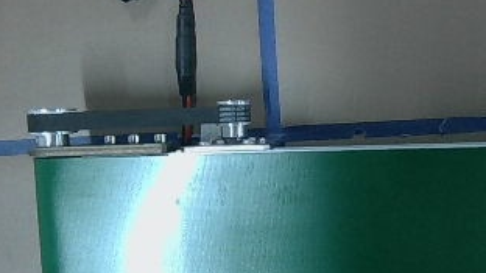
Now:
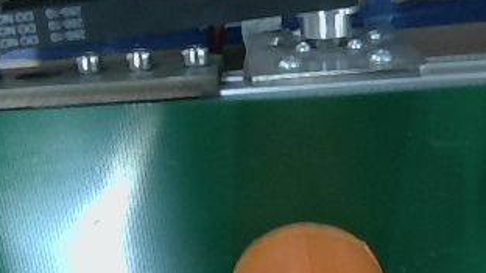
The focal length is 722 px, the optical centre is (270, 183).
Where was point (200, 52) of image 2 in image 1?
[162, 136]
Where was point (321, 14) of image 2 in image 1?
[230, 125]
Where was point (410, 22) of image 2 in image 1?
[291, 138]
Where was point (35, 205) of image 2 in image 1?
[78, 206]
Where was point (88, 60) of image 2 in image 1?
[111, 138]
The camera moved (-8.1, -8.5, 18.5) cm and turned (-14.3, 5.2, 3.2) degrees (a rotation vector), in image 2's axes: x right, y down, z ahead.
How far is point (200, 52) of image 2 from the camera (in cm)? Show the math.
Same point in image 1: (162, 136)
Lens distortion: small
Corrected for the turn = (162, 136) rotated by (14.3, -5.2, -3.2) degrees = (79, -46)
Disparity in x = 79 - 200 = -121 px
Pixels from centre = 79 - 270 = -191 px
Depth = (focal length · move right - pixels from centre · move ahead) / disparity = (722 · (-8.1) - (-191) · 18.5) / (-121) = (-5848.2 - (-3533.5)) / (-121) = -2314.7 / (-121) = 19.1 cm
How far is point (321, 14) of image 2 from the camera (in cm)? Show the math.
Same point in image 1: (230, 125)
Lens distortion: small
Corrected for the turn = (230, 125) rotated by (14.3, -5.2, -3.2) degrees = (151, -61)
Disparity in x = 151 - 321 = -170 px
Pixels from centre = 151 - 270 = -119 px
Depth = (focal length · move right - pixels from centre · move ahead) / disparity = (722 · (-8.1) - (-119) · 18.5) / (-170) = (-5848.2 - (-2201.5)) / (-170) = -3646.7 / (-170) = 21.5 cm
